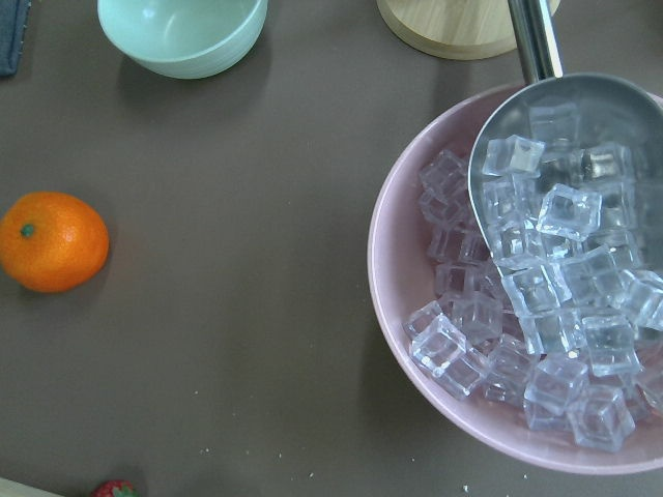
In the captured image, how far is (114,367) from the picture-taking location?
1.161 ft

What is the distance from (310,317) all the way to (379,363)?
0.193 ft

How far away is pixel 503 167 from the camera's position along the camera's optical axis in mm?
257

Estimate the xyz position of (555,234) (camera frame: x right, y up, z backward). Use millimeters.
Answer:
(115, 6, -246)

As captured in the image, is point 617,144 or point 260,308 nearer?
point 617,144

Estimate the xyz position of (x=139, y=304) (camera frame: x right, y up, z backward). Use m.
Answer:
(-0.147, -0.044, -0.364)

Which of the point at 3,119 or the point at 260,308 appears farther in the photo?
the point at 3,119

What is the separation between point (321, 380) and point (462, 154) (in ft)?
0.580

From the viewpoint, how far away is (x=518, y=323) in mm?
265

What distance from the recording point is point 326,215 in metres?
0.363

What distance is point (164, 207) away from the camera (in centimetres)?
38.3

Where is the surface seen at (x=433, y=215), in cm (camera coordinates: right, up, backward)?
(6.5, 2.0, -30.7)

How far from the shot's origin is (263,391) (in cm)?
33.5

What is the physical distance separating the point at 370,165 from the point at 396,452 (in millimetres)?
206

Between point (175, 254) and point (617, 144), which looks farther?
point (175, 254)

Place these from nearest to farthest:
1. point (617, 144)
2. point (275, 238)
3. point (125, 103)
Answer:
point (617, 144), point (275, 238), point (125, 103)

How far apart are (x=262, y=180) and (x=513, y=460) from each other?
263 millimetres

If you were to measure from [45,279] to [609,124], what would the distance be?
14.42 inches

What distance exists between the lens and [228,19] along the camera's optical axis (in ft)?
1.367

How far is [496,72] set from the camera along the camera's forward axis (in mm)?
375

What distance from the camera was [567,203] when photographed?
9.58 inches

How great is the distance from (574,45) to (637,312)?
23.7 cm

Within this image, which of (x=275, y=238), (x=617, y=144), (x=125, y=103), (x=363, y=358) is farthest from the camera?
(x=125, y=103)
